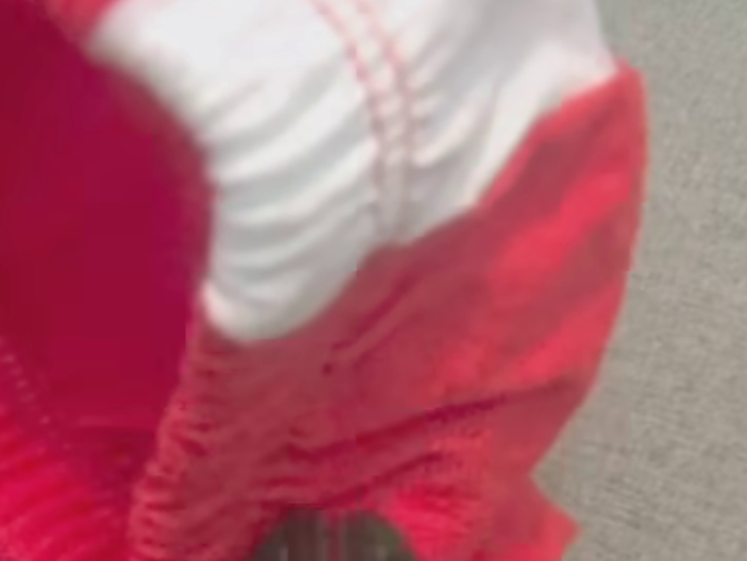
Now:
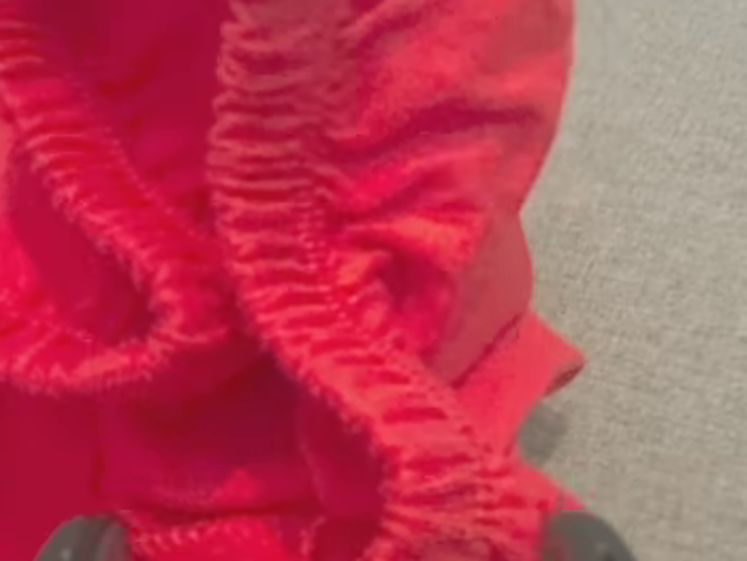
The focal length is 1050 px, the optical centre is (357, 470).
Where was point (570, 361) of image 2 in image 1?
[562, 529]
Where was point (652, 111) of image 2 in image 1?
[658, 156]
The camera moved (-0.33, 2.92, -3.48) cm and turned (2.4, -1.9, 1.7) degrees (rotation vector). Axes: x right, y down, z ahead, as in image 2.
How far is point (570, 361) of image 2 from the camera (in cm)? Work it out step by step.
In image 1: (562, 529)
Lens distortion: small
With the camera's turn undone = (562, 529) rotated by (-2.4, 1.9, -1.7) degrees = (601, 567)
Disparity in y = 567 - 361 = 206 px
Pixels from centre = 567 - 470 = 97 px
Depth = (focal length · move down - pixels from centre · move ahead) / disparity = (1050 · 2.92 - 97 · (-3.48)) / 206 = (3066 - (-337.56)) / 206 = 3403.56 / 206 = 16.5 cm
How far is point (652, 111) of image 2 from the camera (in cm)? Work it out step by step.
In image 1: (658, 156)
Lens distortion: small
With the camera's turn undone = (658, 156) rotated by (-2.4, 1.9, -1.7) degrees = (683, 191)
Disparity in y = 191 - 111 = 80 px
Pixels from centre = 191 - 470 = -279 px
Depth = (focal length · move down - pixels from centre · move ahead) / disparity = (1050 · 2.92 - (-279) · (-3.48)) / 80 = (3066 - 970.92) / 80 = 2095.08 / 80 = 26.2 cm
